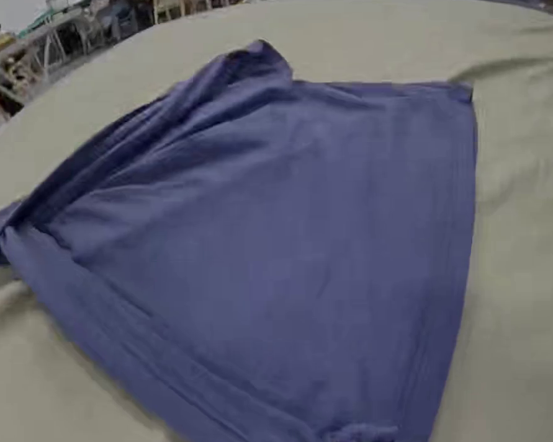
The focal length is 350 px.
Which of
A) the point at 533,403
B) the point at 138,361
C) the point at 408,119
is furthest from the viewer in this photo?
the point at 408,119

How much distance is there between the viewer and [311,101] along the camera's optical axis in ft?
1.163

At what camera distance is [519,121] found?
0.280 m

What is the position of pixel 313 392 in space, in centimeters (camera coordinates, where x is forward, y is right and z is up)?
(15.2, 1.5, -8.0)

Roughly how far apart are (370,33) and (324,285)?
1.773 ft

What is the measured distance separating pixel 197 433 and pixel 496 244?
7.76 inches

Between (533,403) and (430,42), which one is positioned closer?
(533,403)

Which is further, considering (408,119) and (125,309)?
(408,119)

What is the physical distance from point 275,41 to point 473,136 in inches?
18.59

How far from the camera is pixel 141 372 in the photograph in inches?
6.91

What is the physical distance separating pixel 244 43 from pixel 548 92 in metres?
0.541

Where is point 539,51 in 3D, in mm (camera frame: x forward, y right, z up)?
(448, 410, 320)

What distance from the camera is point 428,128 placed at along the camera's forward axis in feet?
0.927

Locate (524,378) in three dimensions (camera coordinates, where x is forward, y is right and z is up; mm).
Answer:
(122, 113, -69)

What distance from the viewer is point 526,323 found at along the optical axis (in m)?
0.141

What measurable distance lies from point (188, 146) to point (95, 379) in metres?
0.212

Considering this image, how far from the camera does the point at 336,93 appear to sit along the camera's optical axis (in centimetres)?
35.7

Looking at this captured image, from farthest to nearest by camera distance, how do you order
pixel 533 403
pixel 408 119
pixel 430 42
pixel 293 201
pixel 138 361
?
pixel 430 42, pixel 408 119, pixel 293 201, pixel 138 361, pixel 533 403

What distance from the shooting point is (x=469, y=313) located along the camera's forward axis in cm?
15.6

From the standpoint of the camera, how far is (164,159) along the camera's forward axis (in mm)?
319

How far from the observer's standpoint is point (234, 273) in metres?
0.209

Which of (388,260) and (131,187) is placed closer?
(388,260)

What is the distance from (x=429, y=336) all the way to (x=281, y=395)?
0.079 metres
